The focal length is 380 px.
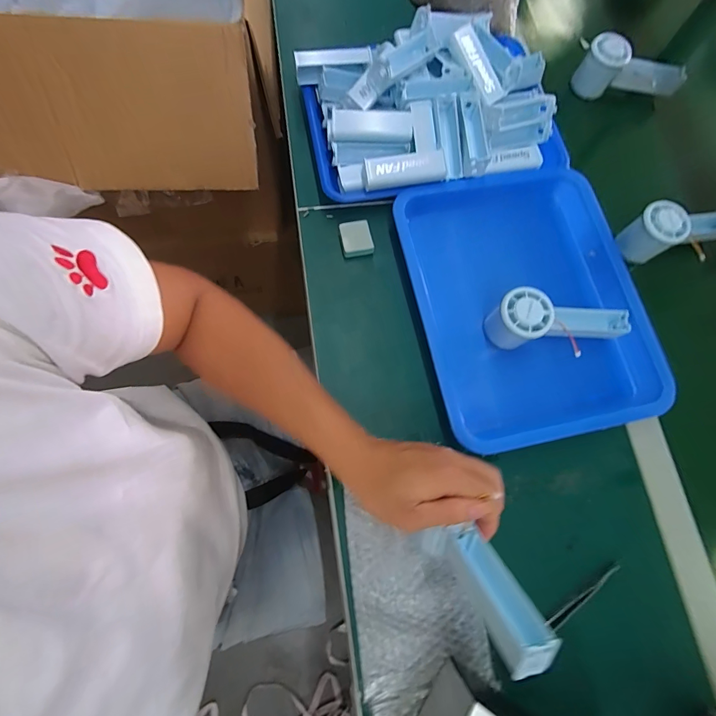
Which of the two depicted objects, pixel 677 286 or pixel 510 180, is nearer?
pixel 510 180

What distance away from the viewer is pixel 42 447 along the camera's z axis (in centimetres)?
19.8

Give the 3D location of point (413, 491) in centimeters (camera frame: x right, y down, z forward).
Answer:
(4.4, 10.6, 30.1)

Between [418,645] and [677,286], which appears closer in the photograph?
[418,645]

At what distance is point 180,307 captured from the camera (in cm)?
34.2

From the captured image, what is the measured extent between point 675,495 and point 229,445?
549mm

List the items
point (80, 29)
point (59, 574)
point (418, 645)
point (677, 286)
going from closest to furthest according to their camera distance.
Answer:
1. point (59, 574)
2. point (418, 645)
3. point (80, 29)
4. point (677, 286)

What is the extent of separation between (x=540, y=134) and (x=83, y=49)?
58.7 cm

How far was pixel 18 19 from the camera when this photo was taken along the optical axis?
1.373 feet

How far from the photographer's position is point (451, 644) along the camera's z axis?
37.1cm

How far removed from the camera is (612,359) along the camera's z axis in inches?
17.65

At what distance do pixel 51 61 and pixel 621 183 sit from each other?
6.178 ft

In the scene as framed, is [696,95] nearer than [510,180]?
No

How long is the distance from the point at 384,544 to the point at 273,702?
96.1 cm

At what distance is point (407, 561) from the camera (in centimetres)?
39.4

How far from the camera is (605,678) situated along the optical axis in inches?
17.06

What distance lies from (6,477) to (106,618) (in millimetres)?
115

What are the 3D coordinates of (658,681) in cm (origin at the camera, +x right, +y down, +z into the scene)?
(32.4, 35.0, 40.8)

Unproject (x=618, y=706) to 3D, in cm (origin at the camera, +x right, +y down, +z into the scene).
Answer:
(28.3, 37.9, 41.1)

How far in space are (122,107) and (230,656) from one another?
1259 mm

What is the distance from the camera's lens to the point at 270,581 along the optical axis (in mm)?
513

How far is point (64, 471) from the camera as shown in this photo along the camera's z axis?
0.207 m

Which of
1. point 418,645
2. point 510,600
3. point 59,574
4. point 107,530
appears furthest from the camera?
point 418,645
